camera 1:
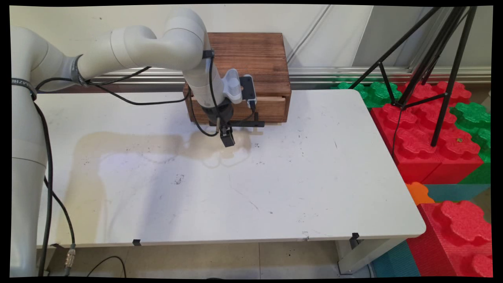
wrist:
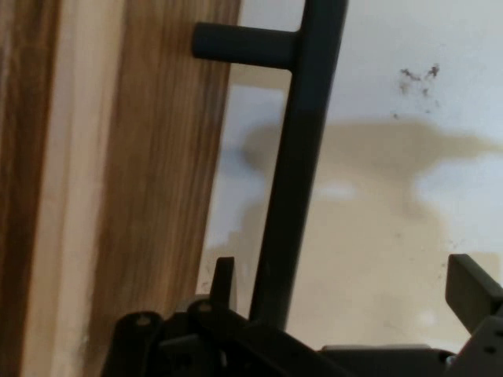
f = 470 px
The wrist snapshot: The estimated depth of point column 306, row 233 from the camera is 0.249 m.
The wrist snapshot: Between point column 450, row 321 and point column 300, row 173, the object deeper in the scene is point column 450, row 321.
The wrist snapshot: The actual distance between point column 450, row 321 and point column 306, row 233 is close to 0.081 m.
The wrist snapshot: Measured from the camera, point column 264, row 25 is 0.248 m away.
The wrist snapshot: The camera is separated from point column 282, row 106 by 0.250 m.
